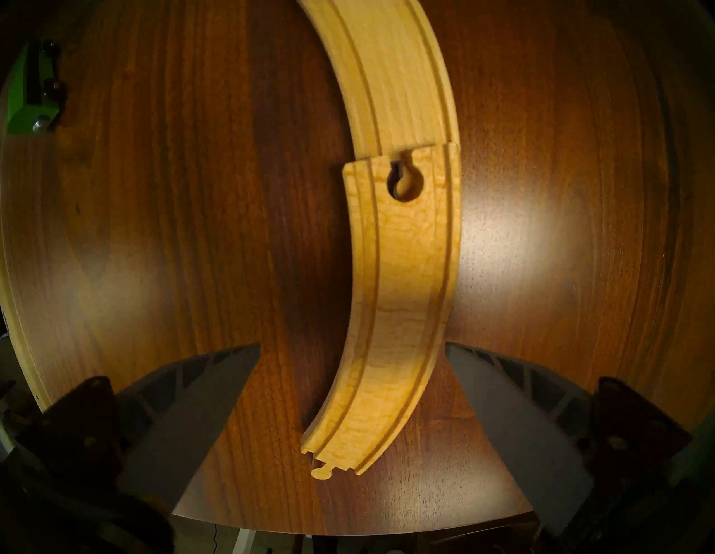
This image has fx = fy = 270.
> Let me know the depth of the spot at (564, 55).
about 0.093 m
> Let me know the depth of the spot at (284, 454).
about 0.155 m
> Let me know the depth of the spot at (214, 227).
about 0.120 m
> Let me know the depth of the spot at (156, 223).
about 0.120 m
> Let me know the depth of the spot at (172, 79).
about 0.103 m
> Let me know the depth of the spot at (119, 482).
about 0.042 m
